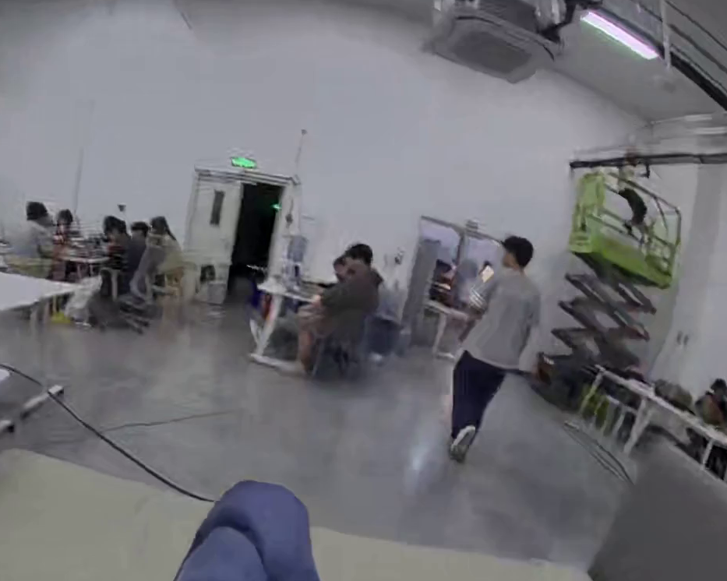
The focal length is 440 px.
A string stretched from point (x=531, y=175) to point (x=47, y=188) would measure seven hundred ninety-four centimetres.
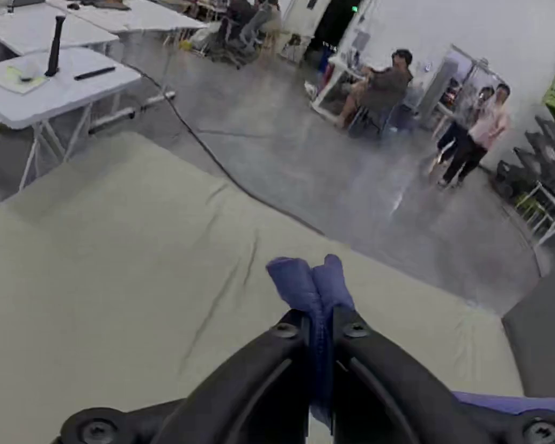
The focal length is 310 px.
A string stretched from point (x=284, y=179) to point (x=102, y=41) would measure one hundred sixty-five centimetres.
